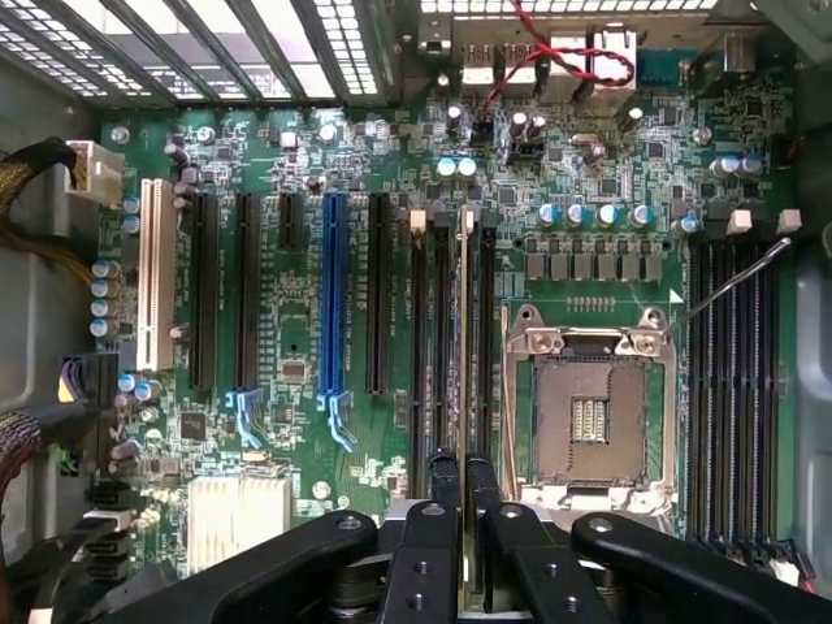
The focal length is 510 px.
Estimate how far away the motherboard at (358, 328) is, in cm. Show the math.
True span ≈ 31.6 cm
Endpoints: (101, 346), (790, 299)
Span in pixels = √((790 − 101)² + (346 − 299)²) = 691 px
Distance = focal length × true span / span in pixels = 510 × 31.6 / 691 = 23.3 cm
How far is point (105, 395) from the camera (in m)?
0.229
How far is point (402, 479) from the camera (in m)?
0.233
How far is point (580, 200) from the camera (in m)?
0.231
